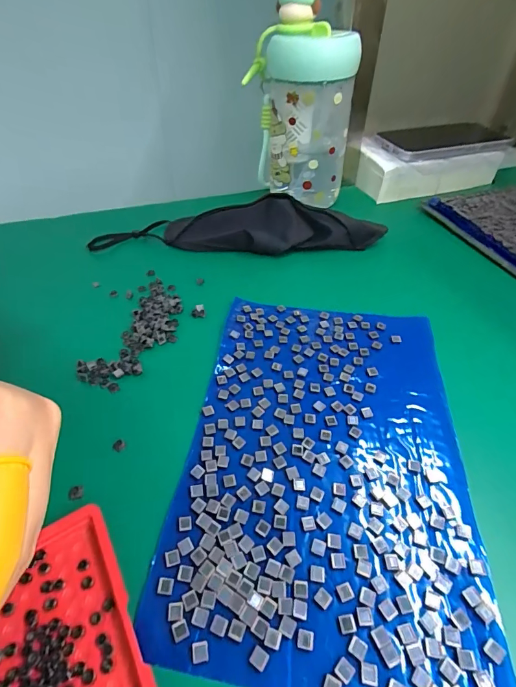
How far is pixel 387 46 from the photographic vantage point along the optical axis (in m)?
0.463

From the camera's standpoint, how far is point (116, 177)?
0.679 meters

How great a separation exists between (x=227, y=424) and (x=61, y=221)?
0.321 meters

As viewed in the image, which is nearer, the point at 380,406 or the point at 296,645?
the point at 296,645

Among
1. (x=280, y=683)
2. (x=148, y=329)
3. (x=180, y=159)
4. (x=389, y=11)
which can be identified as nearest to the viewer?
(x=280, y=683)

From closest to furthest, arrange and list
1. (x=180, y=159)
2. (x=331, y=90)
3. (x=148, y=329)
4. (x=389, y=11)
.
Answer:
1. (x=148, y=329)
2. (x=331, y=90)
3. (x=389, y=11)
4. (x=180, y=159)

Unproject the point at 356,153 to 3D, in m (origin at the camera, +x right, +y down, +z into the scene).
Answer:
(0.117, -0.229, 0.447)

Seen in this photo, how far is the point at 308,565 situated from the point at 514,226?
0.376 metres

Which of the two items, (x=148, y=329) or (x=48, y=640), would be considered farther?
(x=148, y=329)

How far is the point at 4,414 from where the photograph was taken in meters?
0.121

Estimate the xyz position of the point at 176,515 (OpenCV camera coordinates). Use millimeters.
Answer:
(-41, 85, 194)

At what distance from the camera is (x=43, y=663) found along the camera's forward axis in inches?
6.09

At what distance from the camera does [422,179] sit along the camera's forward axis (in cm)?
42.8

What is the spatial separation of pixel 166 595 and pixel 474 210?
432 mm

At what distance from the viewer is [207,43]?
0.304m

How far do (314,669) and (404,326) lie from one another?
0.705ft

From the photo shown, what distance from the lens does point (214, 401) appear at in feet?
0.799

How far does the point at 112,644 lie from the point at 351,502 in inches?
4.77

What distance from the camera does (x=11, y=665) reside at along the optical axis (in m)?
0.154

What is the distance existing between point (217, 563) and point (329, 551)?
5.2 cm

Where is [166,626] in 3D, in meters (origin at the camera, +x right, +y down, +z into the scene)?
(-0.038, 0.117, 0.164)

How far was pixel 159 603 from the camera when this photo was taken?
0.169 meters
